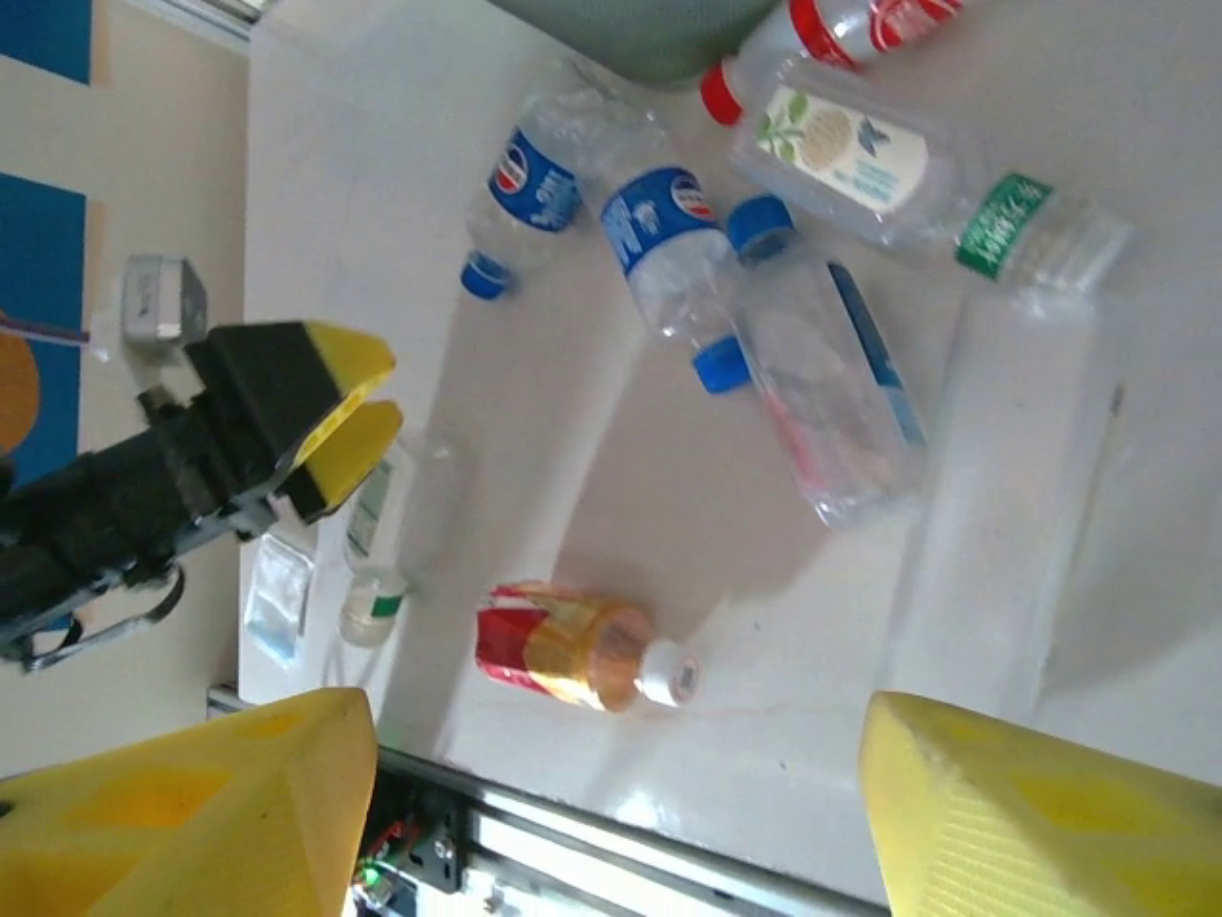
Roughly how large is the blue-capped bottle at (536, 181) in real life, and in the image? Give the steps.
Physical span: about 15.2 cm
Endpoints: (476, 294), (592, 78)
Span in the image = sqrt((592 - 476)^2 + (294 - 78)^2) = 245 px
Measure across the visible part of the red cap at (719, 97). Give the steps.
Physical span: about 2.9 cm
Endpoints: (710, 67), (728, 124)
Span in the image = sqrt((728 - 710)^2 + (124 - 67)^2) = 60 px
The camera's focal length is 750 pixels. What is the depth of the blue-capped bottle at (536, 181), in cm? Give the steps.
Distance from the camera = focal length * physical span / span in the image = 750 * 15.2 / 245 = 46.5 cm
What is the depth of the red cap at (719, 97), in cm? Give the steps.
Distance from the camera = focal length * physical span / span in the image = 750 * 2.9 / 60 = 36.2 cm
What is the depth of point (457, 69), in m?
0.57
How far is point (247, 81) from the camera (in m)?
0.84
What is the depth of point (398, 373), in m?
0.60
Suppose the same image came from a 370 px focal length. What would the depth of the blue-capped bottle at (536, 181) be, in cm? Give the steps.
Distance from the camera = focal length * physical span / span in the image = 370 * 15.2 / 245 = 23.0 cm
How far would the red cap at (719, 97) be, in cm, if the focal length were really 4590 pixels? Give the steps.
Distance from the camera = focal length * physical span / span in the image = 4590 * 2.9 / 60 = 221.8 cm
